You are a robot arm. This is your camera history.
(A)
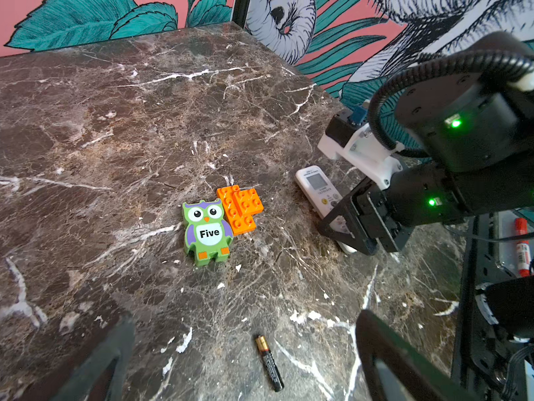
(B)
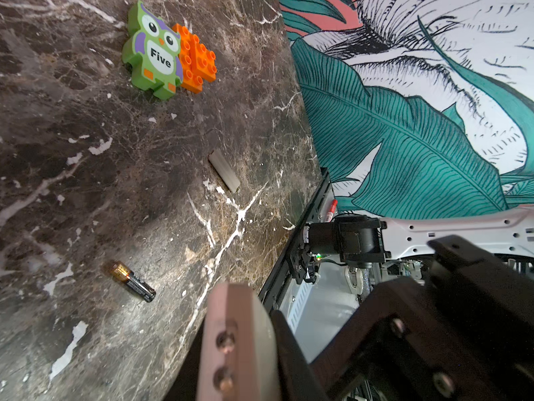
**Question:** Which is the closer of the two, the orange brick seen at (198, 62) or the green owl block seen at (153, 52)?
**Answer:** The green owl block is closest.

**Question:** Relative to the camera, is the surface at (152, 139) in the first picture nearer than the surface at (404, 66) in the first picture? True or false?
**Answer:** True

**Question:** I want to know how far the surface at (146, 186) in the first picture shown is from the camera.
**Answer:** 271 millimetres.

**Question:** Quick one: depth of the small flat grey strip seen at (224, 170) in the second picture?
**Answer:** Around 289 millimetres.

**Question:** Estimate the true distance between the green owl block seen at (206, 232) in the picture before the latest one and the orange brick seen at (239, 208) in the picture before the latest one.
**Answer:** Around 53 millimetres.

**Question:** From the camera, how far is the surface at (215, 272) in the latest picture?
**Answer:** 265 millimetres.

